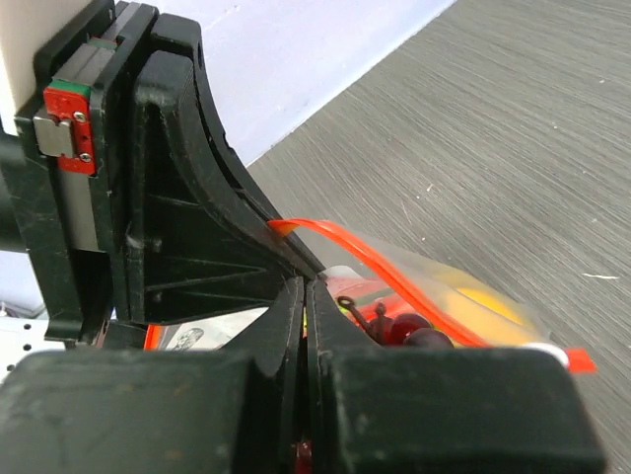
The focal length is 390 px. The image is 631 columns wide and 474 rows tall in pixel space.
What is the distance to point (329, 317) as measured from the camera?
0.10m

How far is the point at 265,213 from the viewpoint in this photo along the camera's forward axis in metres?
0.15

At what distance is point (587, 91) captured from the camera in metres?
0.42

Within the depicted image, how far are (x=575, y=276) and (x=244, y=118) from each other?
0.50 metres

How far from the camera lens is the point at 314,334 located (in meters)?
0.09

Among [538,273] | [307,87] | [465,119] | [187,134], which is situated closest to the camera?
[187,134]

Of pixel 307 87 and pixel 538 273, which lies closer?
pixel 538 273

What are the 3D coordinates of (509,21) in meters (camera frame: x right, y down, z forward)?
(0.271, -0.299, 0.521)

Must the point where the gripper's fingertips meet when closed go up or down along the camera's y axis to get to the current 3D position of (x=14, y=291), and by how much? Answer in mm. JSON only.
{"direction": "down", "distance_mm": 64}

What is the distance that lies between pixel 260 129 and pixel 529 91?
0.39 metres

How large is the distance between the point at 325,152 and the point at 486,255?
26.7 cm

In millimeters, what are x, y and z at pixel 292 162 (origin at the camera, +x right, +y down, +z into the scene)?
(-26, -117, 574)

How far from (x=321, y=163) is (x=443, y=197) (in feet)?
0.60

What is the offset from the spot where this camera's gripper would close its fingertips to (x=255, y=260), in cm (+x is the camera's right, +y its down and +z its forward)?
(-1.9, -1.0, 0.3)

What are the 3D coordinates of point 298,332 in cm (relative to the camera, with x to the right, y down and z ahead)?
(-0.3, 2.3, 9.7)

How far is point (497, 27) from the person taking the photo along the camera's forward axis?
52.4 centimetres

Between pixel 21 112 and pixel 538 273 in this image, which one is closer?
pixel 21 112

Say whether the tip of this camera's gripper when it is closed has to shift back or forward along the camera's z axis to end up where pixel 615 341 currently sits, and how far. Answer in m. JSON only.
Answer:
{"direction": "forward", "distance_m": 0.155}

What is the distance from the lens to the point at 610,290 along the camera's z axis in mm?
322

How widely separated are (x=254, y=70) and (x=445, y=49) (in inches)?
10.96

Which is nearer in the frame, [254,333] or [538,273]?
[254,333]

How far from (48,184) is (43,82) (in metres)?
0.02

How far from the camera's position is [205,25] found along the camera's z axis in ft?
1.68

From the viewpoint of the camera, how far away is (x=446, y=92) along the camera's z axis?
507mm

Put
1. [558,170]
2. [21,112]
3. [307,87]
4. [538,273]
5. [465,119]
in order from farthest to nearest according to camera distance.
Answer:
[307,87] → [465,119] → [558,170] → [538,273] → [21,112]

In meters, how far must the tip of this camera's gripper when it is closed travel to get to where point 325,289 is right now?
0.02

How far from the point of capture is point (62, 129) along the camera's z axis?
79 mm
